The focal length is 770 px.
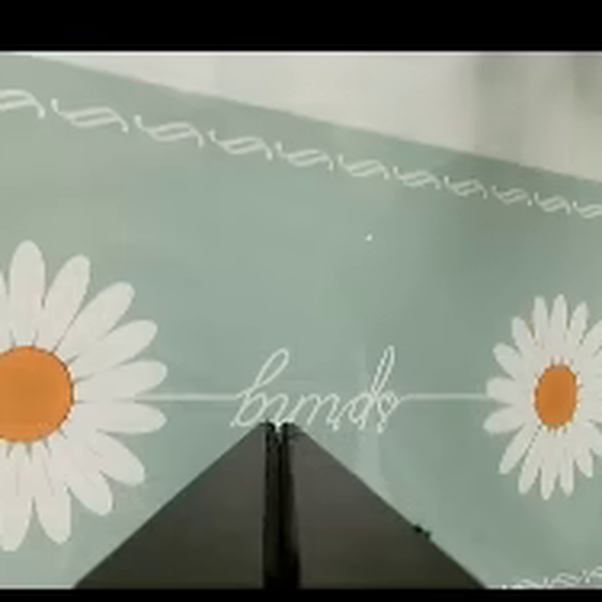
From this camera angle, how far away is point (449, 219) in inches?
16.69

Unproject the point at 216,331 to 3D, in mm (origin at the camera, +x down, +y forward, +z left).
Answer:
(14, 351, 39)

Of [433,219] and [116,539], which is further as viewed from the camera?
[433,219]

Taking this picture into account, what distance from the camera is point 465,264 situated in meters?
0.431

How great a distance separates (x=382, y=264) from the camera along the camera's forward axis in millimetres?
401

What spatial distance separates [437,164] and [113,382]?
20.9 centimetres

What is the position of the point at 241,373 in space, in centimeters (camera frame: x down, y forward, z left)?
(3.4, 35.8, 2.8)

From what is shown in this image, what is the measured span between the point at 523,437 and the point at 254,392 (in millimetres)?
185

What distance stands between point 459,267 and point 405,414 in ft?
0.287

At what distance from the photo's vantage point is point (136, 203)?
330 mm

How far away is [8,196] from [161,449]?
124 mm

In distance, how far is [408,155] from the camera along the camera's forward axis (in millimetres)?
408

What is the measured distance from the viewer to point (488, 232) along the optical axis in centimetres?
44.0

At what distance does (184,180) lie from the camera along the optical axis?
0.342 metres

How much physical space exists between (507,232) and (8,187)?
0.275 metres

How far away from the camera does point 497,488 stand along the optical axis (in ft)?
1.463

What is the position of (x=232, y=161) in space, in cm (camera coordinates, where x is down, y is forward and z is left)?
(-6.4, 35.4, 3.1)

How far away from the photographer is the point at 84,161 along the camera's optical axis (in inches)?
12.53

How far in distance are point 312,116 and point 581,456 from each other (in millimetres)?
275

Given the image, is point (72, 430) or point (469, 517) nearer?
point (72, 430)

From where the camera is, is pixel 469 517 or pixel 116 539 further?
pixel 469 517
